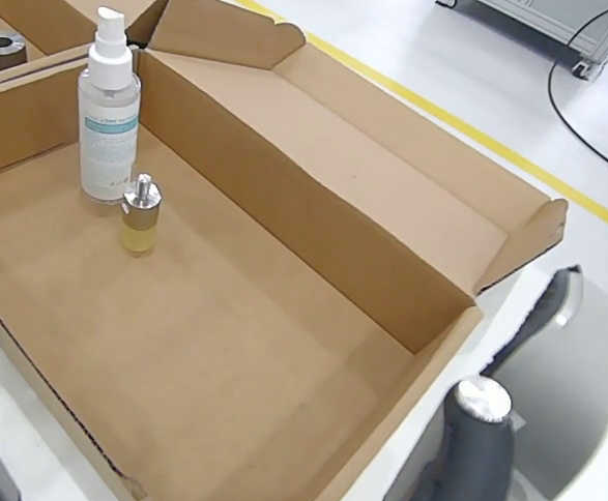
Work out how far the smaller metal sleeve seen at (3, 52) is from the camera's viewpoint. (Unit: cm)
36.7cm
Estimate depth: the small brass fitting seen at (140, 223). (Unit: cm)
32.5cm
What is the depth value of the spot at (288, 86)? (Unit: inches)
21.2in
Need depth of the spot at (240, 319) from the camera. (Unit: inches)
13.3in
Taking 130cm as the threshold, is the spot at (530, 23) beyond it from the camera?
Yep
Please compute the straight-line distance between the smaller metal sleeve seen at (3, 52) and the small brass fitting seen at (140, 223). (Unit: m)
0.197m
